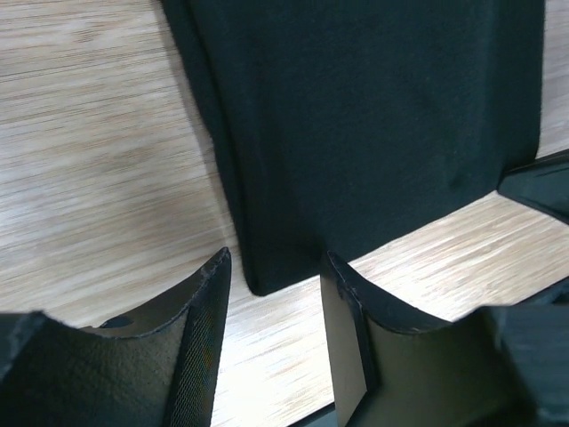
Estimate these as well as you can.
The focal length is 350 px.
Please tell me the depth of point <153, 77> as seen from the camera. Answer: Approx. 0.118 metres
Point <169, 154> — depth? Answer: Approx. 0.129 metres
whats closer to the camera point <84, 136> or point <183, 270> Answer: Point <84, 136>
